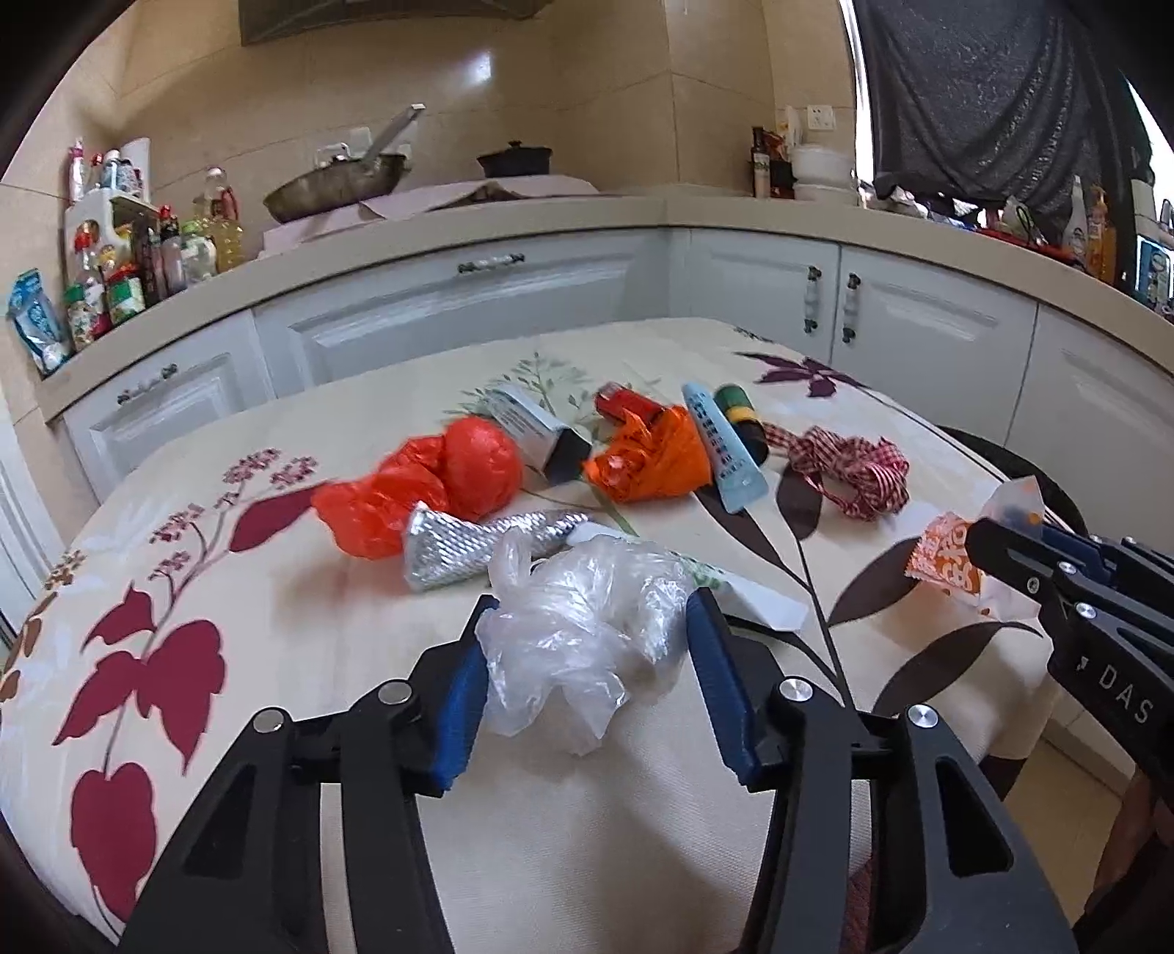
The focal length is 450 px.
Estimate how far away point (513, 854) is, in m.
0.087
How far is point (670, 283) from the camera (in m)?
0.900
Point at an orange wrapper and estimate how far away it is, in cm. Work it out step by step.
Pixel: (646, 461)
Endpoints: (588, 460), (703, 448)
Size in pixels = √((703 - 588)² + (460 - 448)²) = 116 px
Actual size ≈ 5.3 cm
Distance = focal length × actual size / size in pixels = 450 × 5.3 / 116 = 20.6 cm
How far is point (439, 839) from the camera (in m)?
0.090
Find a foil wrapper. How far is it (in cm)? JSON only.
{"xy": [446, 551], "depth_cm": 16.7}
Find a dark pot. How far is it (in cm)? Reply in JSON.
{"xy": [519, 160], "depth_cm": 82.0}
